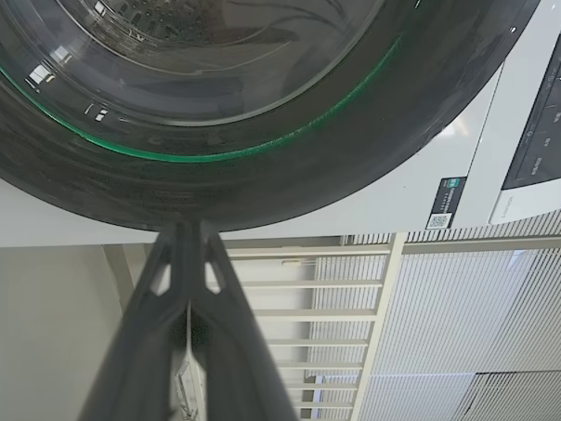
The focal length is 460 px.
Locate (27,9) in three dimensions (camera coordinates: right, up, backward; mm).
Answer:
(-198, 158, -314)

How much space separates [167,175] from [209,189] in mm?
38

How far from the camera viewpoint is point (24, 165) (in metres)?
0.342

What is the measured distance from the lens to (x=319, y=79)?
0.380 meters

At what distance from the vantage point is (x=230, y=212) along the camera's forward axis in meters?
0.403

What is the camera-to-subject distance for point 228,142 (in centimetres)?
39.4

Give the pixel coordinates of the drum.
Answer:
(150, 3)

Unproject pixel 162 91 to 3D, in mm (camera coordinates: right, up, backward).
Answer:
(-102, 103, -379)

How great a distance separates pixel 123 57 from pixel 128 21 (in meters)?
0.030

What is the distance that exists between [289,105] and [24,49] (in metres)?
0.223

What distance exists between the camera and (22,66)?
0.321m

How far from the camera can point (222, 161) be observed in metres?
0.396

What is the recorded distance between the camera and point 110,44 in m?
0.361

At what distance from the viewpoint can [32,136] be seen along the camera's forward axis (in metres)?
0.337
